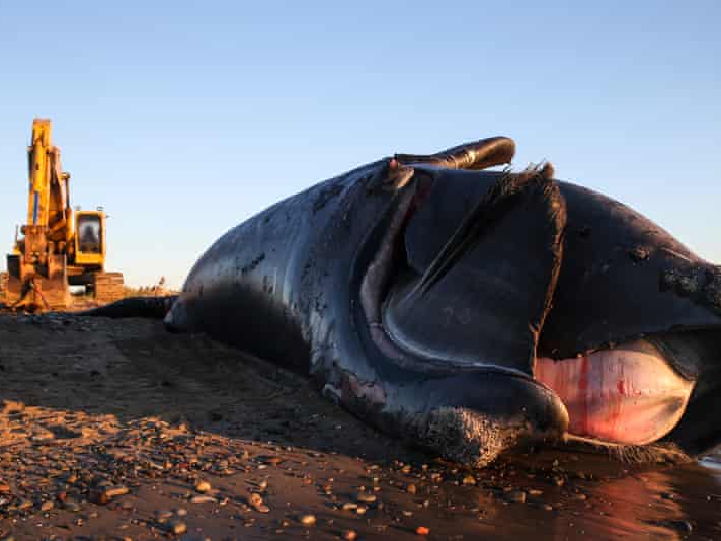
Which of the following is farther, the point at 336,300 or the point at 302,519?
the point at 336,300

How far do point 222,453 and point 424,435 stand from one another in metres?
0.81

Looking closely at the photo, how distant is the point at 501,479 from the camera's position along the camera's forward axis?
106 inches

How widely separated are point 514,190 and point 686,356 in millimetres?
972

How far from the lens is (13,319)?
6.24 m

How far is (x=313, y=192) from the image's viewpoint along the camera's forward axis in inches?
184

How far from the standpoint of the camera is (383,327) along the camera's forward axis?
3.29 m

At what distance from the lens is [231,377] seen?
4.56 meters

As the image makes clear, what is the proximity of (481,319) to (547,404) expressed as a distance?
0.44m

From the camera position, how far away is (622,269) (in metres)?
2.88

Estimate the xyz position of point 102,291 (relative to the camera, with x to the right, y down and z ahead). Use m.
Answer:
(-6.59, 0.53, 18.59)

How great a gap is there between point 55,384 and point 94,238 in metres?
15.9

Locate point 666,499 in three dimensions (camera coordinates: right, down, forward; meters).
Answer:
(1.15, 0.86, 2.62)

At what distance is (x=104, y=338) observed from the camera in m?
5.78

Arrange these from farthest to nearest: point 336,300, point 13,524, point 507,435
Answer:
point 336,300, point 507,435, point 13,524

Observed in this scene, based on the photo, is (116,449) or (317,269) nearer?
(116,449)

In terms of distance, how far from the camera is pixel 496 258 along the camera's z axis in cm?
293

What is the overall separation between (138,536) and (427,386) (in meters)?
1.25

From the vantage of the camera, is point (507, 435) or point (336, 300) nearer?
point (507, 435)

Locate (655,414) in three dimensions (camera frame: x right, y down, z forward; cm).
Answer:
(123, 60, 292)

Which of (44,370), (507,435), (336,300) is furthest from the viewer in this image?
(44,370)

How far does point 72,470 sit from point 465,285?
1637 millimetres

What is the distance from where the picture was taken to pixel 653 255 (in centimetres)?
287
